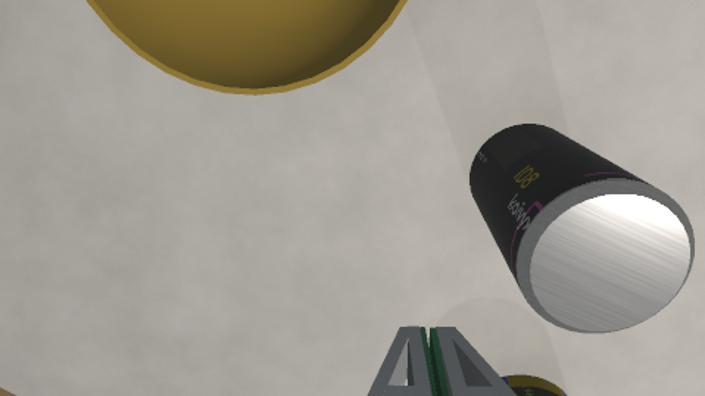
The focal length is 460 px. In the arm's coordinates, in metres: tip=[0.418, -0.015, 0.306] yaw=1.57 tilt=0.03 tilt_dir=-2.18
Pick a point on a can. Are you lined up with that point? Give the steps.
Can: pixel (580, 230)
Spot straight below the gripper: (401, 133)
Error right in the picture: about 0.063 m
Error up in the picture: about -0.012 m
Picture right, in the arm's axes = (cos(yaw), sin(yaw)) = (cos(1.57), sin(1.57)) = (0.001, 1.000)
Picture up, in the arm's axes = (-sin(yaw), cos(yaw)) = (-1.000, 0.001)
Move = error right * picture right + error up * picture up = 0.063 * (0.001, 1.000) + (-0.012) * (-1.000, 0.001) = (0.012, 0.063) m
Target = tip + move = (0.418, -0.015) + (0.012, 0.063) = (0.430, 0.048) m
Length of the move = sqrt(0.012^2 + 0.063^2) = 0.064 m
Lined up (within 0.02 m)? 0.064 >= 0.02, so no
